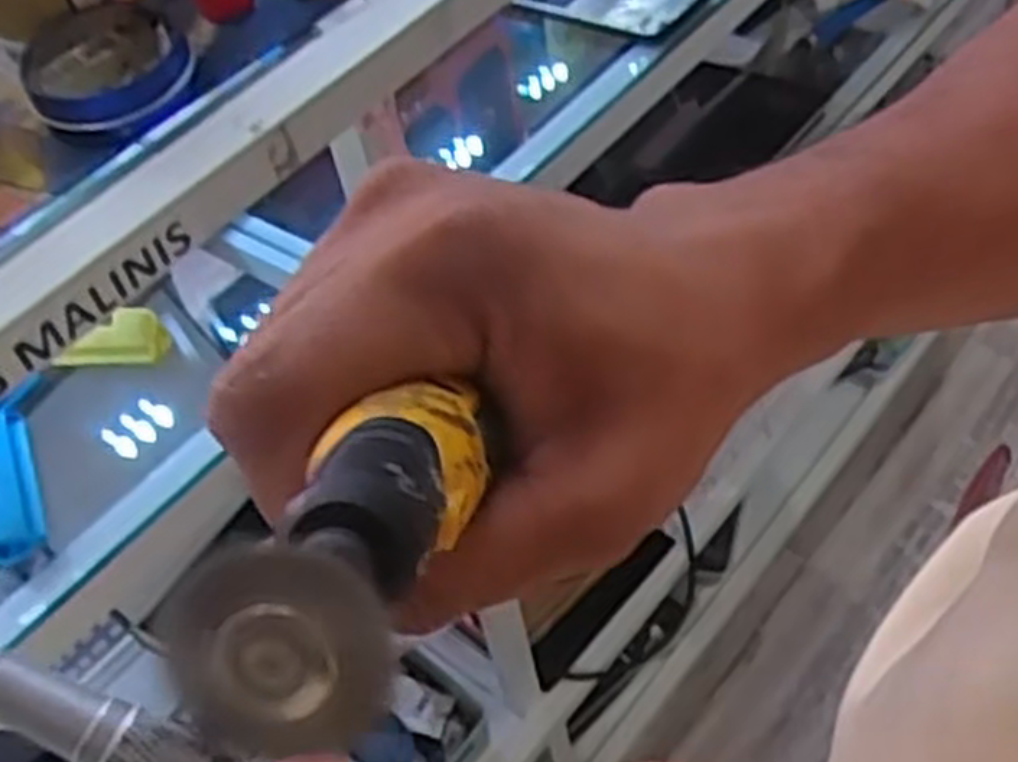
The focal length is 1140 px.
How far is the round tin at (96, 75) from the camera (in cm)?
44.3
